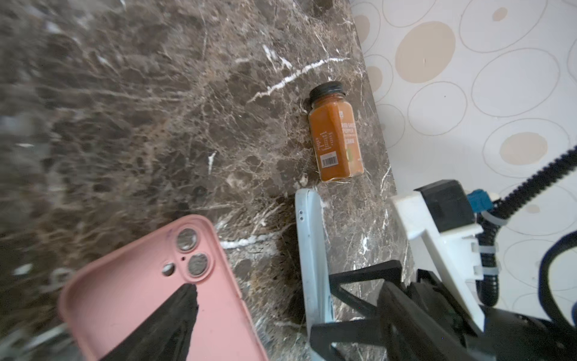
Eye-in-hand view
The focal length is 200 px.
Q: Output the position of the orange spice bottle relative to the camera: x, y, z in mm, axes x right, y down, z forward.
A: (56, -52, 227)
